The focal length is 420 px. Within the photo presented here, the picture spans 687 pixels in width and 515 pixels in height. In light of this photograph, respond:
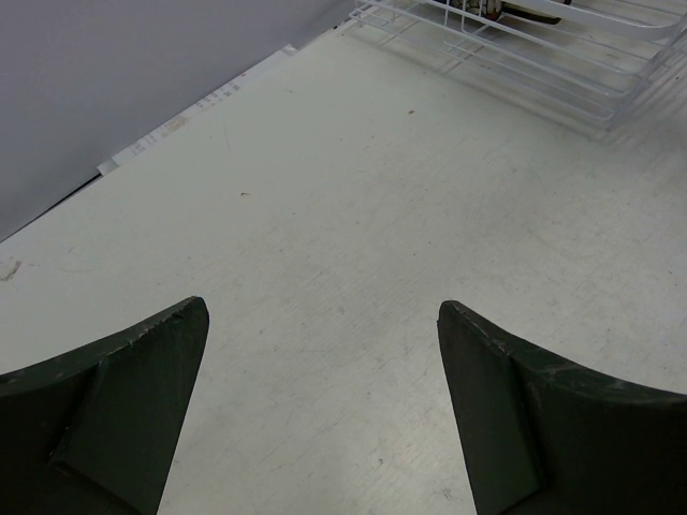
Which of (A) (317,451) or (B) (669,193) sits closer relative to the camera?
(A) (317,451)

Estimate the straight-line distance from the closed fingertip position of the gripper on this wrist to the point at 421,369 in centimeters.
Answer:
18.7

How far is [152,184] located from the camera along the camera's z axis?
1.596 feet

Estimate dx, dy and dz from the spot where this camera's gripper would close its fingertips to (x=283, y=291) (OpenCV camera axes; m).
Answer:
(-0.040, 0.009, 0.222)

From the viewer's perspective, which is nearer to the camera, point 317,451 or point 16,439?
point 16,439

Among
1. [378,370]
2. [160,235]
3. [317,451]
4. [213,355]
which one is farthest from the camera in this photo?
[160,235]

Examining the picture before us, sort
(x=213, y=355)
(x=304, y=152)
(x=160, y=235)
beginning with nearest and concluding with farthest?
(x=213, y=355) < (x=160, y=235) < (x=304, y=152)

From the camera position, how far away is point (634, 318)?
11.92 inches

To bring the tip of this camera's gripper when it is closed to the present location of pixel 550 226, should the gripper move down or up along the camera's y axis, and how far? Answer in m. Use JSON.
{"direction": "up", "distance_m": 0.046}

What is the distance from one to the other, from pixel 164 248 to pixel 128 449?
358mm

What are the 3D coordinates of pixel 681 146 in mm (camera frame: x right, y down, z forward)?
(314, -105, 379)

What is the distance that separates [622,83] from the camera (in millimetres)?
436

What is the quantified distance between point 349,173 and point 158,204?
21.5 cm

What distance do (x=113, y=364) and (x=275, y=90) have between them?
0.519 m

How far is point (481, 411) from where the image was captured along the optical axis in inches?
4.12

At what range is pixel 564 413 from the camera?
0.066 m

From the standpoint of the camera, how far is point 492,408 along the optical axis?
0.097 meters

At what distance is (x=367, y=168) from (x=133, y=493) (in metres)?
0.378

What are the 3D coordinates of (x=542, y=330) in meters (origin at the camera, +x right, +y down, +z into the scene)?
(0.153, 0.051, 0.310)

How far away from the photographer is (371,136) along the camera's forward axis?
1.517 feet

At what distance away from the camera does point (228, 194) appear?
45.3 centimetres

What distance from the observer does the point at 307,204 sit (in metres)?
0.423

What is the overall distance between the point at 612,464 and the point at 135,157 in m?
0.567

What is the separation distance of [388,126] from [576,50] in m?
0.236

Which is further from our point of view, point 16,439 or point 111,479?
point 111,479

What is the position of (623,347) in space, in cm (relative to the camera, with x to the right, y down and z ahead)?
(20.2, 6.0, 29.3)

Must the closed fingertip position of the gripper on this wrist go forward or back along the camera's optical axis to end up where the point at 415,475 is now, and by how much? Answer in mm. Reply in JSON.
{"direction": "forward", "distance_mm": 124}
